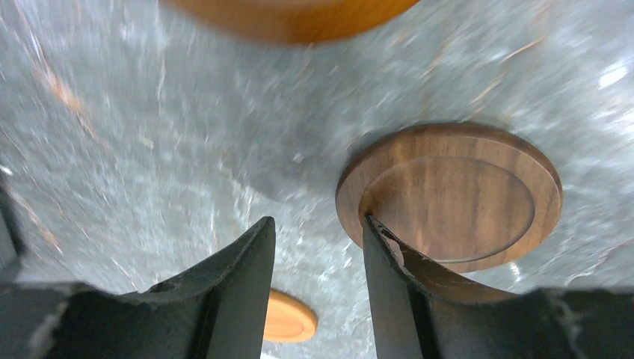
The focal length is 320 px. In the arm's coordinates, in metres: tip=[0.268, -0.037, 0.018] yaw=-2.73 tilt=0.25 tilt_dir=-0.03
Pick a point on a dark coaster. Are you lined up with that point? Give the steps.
Dark coaster: pixel (457, 194)
Going straight down, the gripper lands at: (322, 204)
Gap right in the picture ~ 0.056 m
Gap up in the picture ~ 0.024 m
Picture right, in the arm's axes = (cos(yaw), sin(yaw)) = (cos(-2.73), sin(-2.73)) = (-0.916, -0.400)
Picture up, in the arm's axes = (-sin(yaw), cos(yaw)) = (0.400, -0.916)
Move = gap right * picture right + gap up * picture up = 0.056 * (-0.916, -0.400) + 0.024 * (0.400, -0.916) = (-0.042, -0.044) m
New position = tip + move = (0.268, -0.037) + (-0.042, -0.044) = (0.226, -0.081) m
Distance to move = sqrt((-0.042)**2 + (-0.044)**2) = 0.061 m
Lined up (within 0.02 m)? 0.061 >= 0.02, so no
